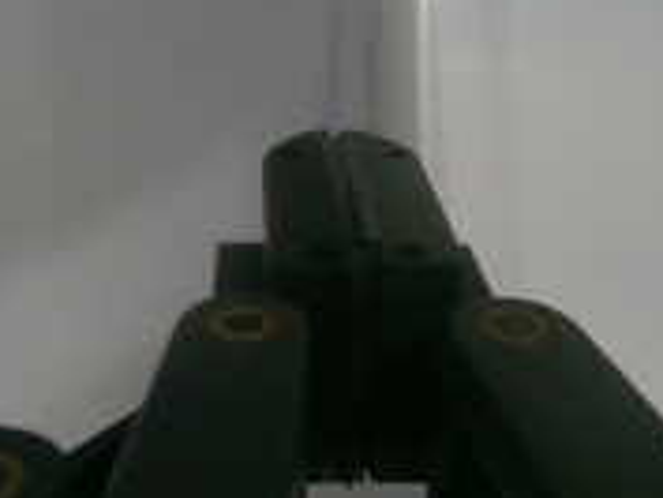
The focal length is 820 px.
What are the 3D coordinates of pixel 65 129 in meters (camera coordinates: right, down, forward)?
(-0.052, -0.023, 0.154)

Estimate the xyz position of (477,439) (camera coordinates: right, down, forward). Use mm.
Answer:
(13, 17, 72)

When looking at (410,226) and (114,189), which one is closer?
(410,226)

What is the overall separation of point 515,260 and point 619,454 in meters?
0.114

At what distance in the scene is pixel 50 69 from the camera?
0.506ft

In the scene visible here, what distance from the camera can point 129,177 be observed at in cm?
15.6

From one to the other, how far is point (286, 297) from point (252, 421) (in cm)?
2.3

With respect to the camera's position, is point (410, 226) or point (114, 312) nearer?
point (410, 226)

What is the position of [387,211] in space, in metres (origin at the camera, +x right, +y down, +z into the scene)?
(0.006, -0.004, 0.096)

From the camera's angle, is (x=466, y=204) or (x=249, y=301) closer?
(x=249, y=301)

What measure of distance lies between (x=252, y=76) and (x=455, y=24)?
0.045 metres

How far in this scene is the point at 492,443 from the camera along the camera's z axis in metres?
0.069

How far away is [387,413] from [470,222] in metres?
0.091

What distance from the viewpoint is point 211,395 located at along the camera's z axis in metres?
0.068

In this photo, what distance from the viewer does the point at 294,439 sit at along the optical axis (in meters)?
0.063

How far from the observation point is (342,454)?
89 millimetres

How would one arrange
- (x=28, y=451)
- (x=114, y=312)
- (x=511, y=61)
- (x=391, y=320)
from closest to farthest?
(x=28, y=451) → (x=391, y=320) → (x=114, y=312) → (x=511, y=61)

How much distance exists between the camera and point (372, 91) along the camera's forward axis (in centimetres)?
17.0

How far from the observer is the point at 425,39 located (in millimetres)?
167

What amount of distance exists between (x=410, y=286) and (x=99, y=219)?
0.088 m

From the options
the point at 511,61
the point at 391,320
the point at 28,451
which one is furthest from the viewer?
the point at 511,61

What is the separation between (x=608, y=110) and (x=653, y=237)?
0.029m

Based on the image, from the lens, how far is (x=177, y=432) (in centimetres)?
6.4
